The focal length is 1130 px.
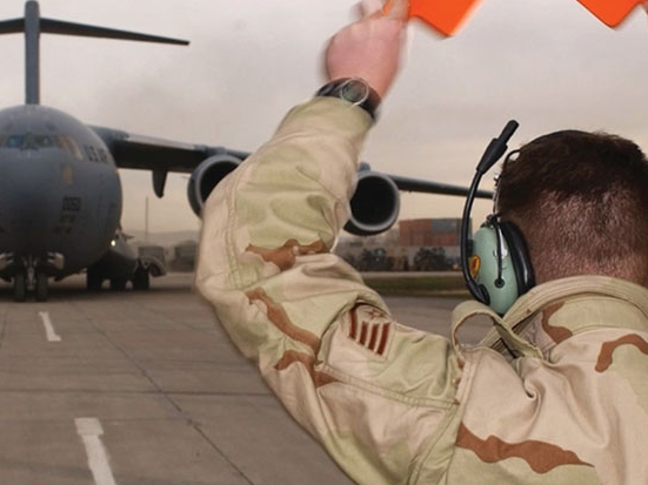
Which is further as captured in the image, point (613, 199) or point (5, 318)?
point (5, 318)

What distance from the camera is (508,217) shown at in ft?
6.00

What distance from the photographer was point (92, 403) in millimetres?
8799

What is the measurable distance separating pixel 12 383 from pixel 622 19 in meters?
8.83

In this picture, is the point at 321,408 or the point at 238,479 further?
the point at 238,479

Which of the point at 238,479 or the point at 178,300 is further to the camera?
the point at 178,300

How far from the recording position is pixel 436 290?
102ft

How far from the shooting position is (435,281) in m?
41.2

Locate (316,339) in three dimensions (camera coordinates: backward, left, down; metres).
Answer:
(-1.57, 0.01, 0.14)

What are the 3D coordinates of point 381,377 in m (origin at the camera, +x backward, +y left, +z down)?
(-1.54, -0.08, 0.18)

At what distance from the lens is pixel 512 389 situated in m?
1.54

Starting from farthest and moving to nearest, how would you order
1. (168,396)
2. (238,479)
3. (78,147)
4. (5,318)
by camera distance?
(78,147) > (5,318) > (168,396) > (238,479)

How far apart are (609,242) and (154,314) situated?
60.6ft

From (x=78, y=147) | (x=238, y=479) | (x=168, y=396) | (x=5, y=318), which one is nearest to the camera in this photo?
(x=238, y=479)

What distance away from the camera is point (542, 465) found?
149cm

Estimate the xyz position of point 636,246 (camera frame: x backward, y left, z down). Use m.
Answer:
(-1.76, -0.48, 0.01)

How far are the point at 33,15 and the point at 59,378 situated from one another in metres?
22.5

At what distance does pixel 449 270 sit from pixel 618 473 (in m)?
69.5

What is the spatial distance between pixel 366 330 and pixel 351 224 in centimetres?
2484

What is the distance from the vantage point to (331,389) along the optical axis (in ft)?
5.15

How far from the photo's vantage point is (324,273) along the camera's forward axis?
164cm

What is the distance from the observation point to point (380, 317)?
5.30 ft

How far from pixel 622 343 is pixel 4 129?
2116cm
